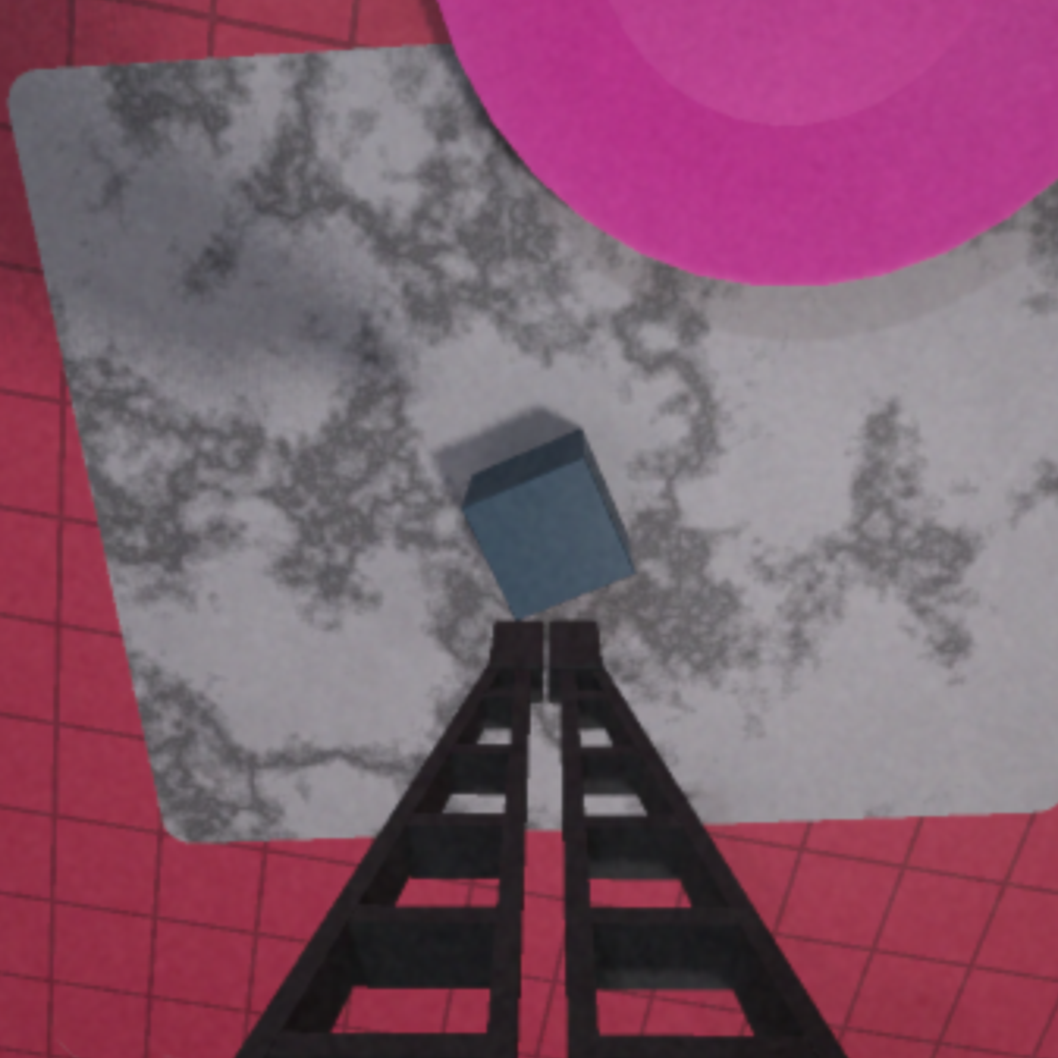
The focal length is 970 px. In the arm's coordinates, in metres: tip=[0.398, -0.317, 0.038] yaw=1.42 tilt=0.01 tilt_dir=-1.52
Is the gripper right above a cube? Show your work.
Cube: pixel (547, 525)
Going straight down, the gripper lands at: (551, 490)
Error right in the image ≈ 0.000 m
Error up in the image ≈ -0.011 m
Image right, in the arm's axes = (cos(yaw), sin(yaw)) = (cos(1.42), sin(1.42)) = (0.150, 0.989)
Image up, in the arm's axes = (-sin(yaw), cos(yaw)) = (-0.989, 0.150)
Move = error right × image right + error up × image up = 0.000 × (0.150, 0.989) + (-0.011) × (-0.989, 0.150) = (0.011, -0.002) m
Target = tip + move = (0.398, -0.317) + (0.011, -0.002) = (0.409, -0.319) m
Length of the move = √(0.011² + (-0.002)²) = 0.011 m
Lined up (within 0.02 m)? 0.011 < 0.02, so yes
